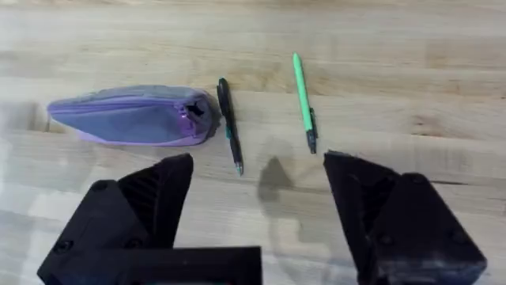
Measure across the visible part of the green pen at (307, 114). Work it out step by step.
Actual size ≈ 14.6 cm
Endpoints: (296, 53), (315, 154)
Size in the image = √((315 − 296)² + (154 − 53)²) = 103 px
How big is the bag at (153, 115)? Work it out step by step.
Actual size ≈ 22.3 cm
Endpoints: (50, 115), (218, 115)
Size in the image = 218 − 50 = 168 px
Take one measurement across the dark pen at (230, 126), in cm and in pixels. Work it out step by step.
Actual size ≈ 14.7 cm
Endpoints: (220, 78), (241, 175)
Size in the image = √((241 − 220)² + (175 − 78)²) = 99 px
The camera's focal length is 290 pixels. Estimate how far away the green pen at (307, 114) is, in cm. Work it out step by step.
Depth = focal length × actual size / size in the image = 290 × 14.6 / 103 = 41.1 cm
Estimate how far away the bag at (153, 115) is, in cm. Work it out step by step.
Depth = focal length × actual size / size in the image = 290 × 22.3 / 168 = 38.5 cm
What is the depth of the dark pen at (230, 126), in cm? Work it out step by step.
Depth = focal length × actual size / size in the image = 290 × 14.7 / 99 = 43.1 cm
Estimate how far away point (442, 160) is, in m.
0.369
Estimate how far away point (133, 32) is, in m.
0.478
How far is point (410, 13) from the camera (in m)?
0.399
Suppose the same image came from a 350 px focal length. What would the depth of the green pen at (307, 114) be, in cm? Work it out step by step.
Depth = focal length × actual size / size in the image = 350 × 14.6 / 103 = 49.6 cm
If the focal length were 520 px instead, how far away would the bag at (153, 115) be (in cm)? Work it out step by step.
Depth = focal length × actual size / size in the image = 520 × 22.3 / 168 = 69.0 cm
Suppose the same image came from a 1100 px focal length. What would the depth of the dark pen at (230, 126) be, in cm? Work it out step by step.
Depth = focal length × actual size / size in the image = 1100 × 14.7 / 99 = 163.3 cm
